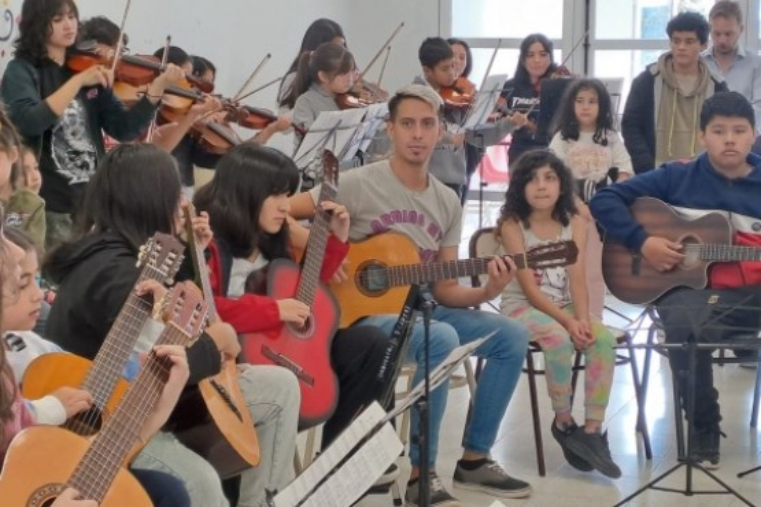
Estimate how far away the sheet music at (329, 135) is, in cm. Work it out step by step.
Edge pixels: (298, 167), (365, 109)
True span: about 36.2 cm
Apparent span = sqrt((365 - 298)^2 + (167 - 109)^2) = 89 px
Focal length: about 1260 px
Distance = focal length * true span / apparent span = 1260 * 36.2 / 89 = 512.5 cm
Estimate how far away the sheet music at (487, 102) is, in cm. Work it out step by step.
Edge pixels: (497, 74), (472, 129)
True span: about 31.9 cm
Apparent span = sqrt((497 - 472)^2 + (129 - 74)^2) = 60 px
Distance = focal length * true span / apparent span = 1260 * 31.9 / 60 = 669.9 cm
